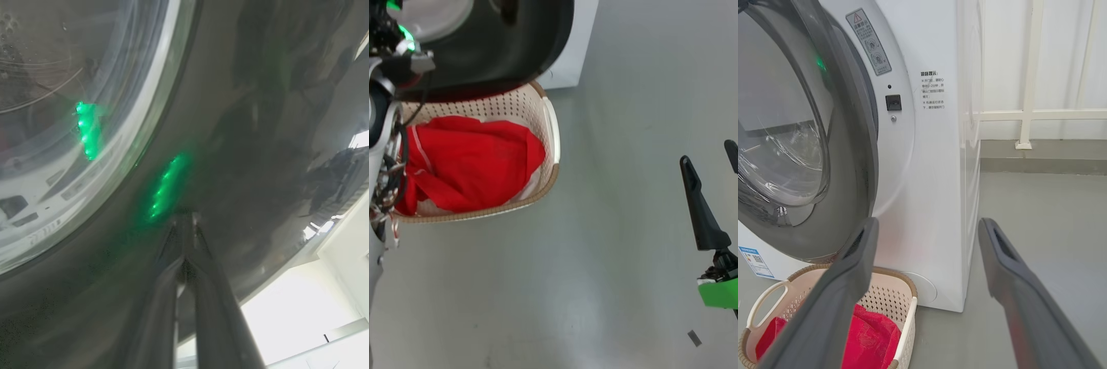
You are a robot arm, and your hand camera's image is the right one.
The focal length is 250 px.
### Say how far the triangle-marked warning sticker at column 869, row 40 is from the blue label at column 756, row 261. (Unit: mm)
644 mm

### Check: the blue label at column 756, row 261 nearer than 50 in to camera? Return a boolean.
True

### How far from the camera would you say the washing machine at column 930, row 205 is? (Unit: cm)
42.8 cm

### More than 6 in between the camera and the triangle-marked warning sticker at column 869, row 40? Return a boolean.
True

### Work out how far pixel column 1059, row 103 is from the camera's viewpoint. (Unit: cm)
123.4 cm

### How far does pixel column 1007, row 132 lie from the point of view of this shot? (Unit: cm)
135.5 cm

